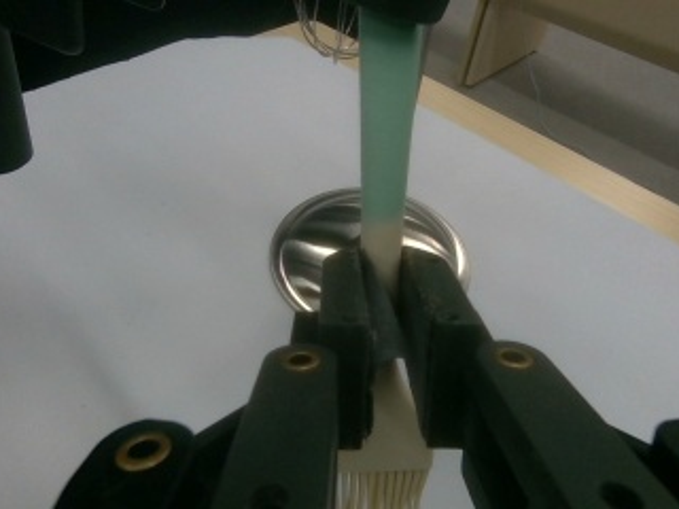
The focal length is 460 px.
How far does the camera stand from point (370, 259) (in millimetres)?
111

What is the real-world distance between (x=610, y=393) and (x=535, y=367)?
0.276 metres

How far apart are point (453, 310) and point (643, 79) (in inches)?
97.93

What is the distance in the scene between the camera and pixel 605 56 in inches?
84.16

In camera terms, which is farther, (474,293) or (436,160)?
(436,160)

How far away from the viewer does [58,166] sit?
0.378 metres

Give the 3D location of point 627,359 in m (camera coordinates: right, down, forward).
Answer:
(0.194, 0.071, 0.310)

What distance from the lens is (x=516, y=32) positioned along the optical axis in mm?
1853

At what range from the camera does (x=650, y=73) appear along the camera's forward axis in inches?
81.29

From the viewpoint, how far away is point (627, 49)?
139.6cm

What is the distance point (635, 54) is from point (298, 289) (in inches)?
61.00

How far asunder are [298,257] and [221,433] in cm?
26.6

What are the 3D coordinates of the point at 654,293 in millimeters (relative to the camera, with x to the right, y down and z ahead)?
(240, 30, 350)

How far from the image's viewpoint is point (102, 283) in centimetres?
31.1

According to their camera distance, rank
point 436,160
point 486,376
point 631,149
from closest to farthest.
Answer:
point 486,376, point 436,160, point 631,149

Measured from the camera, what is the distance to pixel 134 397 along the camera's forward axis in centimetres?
26.4

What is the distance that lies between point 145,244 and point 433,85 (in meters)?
0.390

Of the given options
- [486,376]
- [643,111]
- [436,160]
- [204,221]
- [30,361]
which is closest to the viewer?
[486,376]

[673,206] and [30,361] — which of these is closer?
[30,361]

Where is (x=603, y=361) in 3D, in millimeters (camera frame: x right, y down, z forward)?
(177, 72, 307)

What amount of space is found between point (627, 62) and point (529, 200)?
2.231m

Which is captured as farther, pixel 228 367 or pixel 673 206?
pixel 673 206

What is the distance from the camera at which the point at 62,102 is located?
1.419 feet
